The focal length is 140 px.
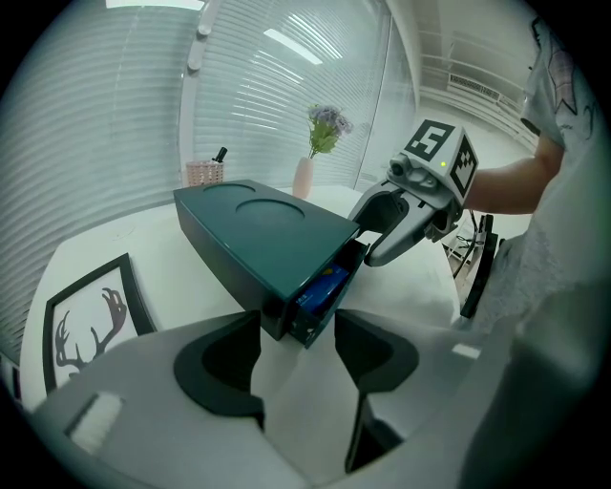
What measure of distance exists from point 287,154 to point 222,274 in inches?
20.28

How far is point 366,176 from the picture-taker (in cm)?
111.2

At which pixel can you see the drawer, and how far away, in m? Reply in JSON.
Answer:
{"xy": [308, 323], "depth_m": 0.102}

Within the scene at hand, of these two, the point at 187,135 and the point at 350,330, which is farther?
the point at 187,135

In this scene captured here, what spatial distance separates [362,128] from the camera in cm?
74.9

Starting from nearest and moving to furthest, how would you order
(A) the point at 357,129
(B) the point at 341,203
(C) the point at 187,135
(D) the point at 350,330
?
(D) the point at 350,330 < (C) the point at 187,135 < (B) the point at 341,203 < (A) the point at 357,129

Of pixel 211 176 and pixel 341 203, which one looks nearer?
pixel 211 176

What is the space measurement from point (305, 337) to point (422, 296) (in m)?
0.216

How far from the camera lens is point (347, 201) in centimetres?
55.2

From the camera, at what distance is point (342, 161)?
0.778 metres

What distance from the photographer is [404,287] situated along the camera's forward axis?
19.9 centimetres

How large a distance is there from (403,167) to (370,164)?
1169 mm

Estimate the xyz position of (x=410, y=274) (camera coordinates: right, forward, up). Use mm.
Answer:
(204, 231, -63)

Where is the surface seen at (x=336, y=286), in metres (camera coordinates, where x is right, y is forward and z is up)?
(0.030, 0.121, -0.039)

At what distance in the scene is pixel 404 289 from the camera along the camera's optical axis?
0.196 m

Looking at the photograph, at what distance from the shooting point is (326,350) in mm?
110

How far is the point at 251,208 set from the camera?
164mm

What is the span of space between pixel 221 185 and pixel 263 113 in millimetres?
319
